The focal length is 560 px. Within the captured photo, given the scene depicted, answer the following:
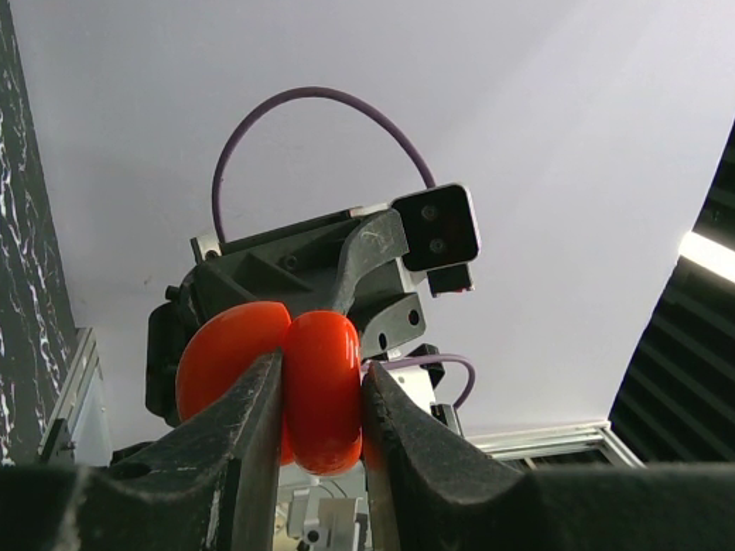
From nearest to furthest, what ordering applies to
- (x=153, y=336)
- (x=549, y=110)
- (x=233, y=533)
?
(x=233, y=533), (x=153, y=336), (x=549, y=110)

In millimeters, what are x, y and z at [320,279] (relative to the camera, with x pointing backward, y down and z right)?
(-215, 1, -19)

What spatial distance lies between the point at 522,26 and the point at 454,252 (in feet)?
1.75

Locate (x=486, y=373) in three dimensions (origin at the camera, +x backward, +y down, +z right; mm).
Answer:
(-969, 170, 205)

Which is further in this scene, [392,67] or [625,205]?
[625,205]

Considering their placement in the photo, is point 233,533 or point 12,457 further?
point 12,457

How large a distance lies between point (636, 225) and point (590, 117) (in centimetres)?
20.7

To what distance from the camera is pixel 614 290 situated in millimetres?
945

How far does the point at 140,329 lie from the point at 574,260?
67.2cm

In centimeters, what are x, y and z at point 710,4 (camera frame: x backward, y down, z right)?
(-76.2, -35.3, 44.6)

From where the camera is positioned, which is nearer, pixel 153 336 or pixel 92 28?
pixel 153 336

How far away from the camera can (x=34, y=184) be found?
1.925ft

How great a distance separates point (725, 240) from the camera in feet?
6.92

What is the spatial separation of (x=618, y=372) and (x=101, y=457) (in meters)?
0.90

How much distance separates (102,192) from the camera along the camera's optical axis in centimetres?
68.1

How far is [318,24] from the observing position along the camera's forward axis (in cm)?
65.9

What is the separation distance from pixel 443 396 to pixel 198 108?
23.36 inches

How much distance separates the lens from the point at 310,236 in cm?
24.8

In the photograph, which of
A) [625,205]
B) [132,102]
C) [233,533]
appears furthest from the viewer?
[625,205]

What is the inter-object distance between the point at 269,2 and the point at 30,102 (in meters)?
0.29

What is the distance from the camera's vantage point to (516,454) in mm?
1033

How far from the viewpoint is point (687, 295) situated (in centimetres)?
229.7

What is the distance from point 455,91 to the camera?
2.395 feet
